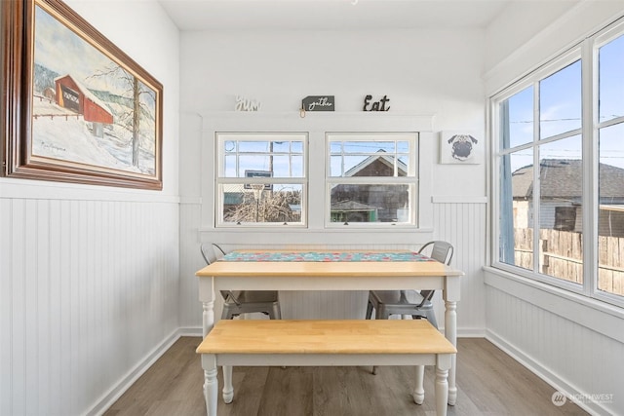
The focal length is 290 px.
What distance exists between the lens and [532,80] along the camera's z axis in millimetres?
2357

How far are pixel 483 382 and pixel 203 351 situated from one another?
1.95 m

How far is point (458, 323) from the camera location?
2.86 metres

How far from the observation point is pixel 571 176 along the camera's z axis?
6.63 ft

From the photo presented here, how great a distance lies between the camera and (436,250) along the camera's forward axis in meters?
2.46

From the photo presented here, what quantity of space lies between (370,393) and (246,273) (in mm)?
1188

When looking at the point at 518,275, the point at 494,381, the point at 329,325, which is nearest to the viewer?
the point at 329,325

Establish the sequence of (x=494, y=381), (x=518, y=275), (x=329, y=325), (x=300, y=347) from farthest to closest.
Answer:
(x=518, y=275) > (x=494, y=381) > (x=329, y=325) > (x=300, y=347)

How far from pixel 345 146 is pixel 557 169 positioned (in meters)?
1.69

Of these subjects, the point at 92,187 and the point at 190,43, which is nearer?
the point at 92,187

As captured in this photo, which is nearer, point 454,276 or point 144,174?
point 454,276

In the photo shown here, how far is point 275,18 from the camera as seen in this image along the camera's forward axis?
2.68 metres

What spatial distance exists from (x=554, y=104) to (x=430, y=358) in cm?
206

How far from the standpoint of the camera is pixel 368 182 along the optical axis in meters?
2.90

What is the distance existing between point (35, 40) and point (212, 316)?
5.37ft

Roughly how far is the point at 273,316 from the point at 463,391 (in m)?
1.40

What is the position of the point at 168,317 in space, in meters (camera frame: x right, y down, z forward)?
(-1.32, 1.00, 2.68)

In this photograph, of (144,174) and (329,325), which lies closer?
(329,325)

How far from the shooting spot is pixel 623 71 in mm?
1688

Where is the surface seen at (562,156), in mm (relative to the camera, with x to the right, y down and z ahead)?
(1801, -372, 2096)

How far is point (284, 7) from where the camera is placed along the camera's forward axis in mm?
2543

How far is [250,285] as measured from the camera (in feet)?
5.86

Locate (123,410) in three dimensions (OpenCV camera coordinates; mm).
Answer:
(-1173, 1261, 1810)
